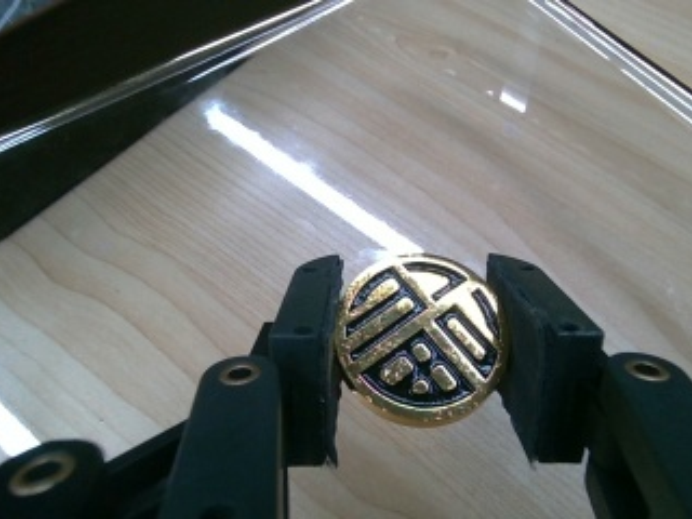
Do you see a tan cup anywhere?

no

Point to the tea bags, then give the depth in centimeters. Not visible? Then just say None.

None

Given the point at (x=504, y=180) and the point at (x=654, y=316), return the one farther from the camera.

the point at (x=504, y=180)

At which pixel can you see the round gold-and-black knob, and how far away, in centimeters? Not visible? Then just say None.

(x=420, y=342), 8.4 centimeters

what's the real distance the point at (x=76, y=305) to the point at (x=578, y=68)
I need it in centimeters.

24.4 centimeters

